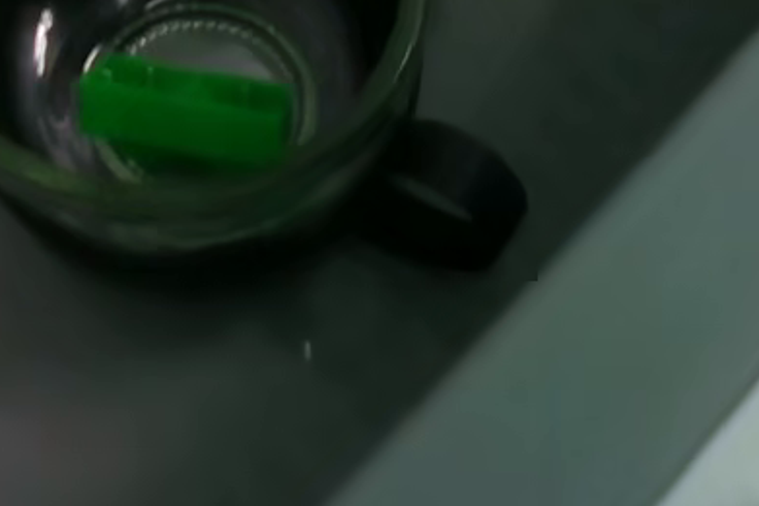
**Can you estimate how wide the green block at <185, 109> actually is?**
17 millimeters

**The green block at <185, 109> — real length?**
33 millimeters

